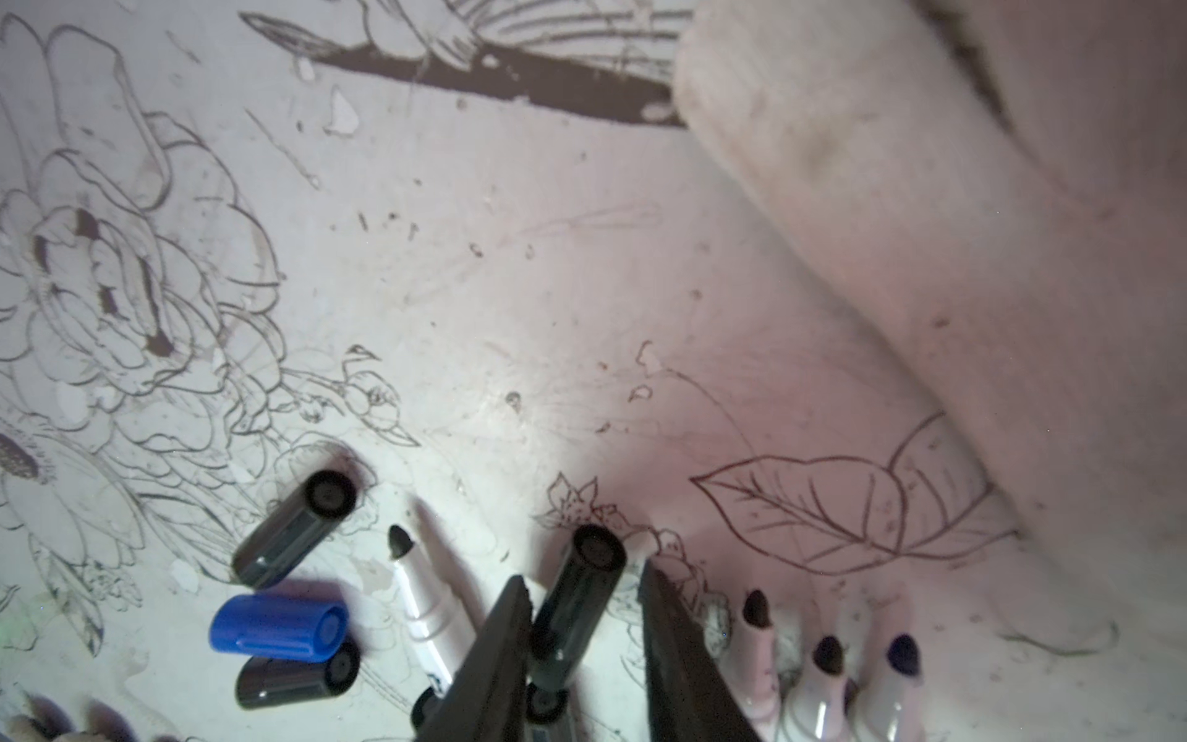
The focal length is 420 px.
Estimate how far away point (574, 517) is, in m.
0.09
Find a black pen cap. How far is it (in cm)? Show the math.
Location: (595, 558)
Opposite edges: (537, 686), (608, 530)
Span in the image = √((608 - 537)² + (686 - 530)²) = 171 px
Physical span ≈ 3.8 cm
Distance from the camera = focal length × physical span / span in the image = 420 × 3.8 / 171 = 9.3 cm
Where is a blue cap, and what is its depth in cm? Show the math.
Location: (274, 627)
Opposite edges: (213, 620), (346, 634)
Span in the image = √((346 - 213)² + (634 - 620)²) = 134 px
Physical span ≈ 3.7 cm
Distance from the camera = focal length × physical span / span in the image = 420 × 3.7 / 134 = 11.6 cm
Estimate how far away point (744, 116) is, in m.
0.06
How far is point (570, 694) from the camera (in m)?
0.11
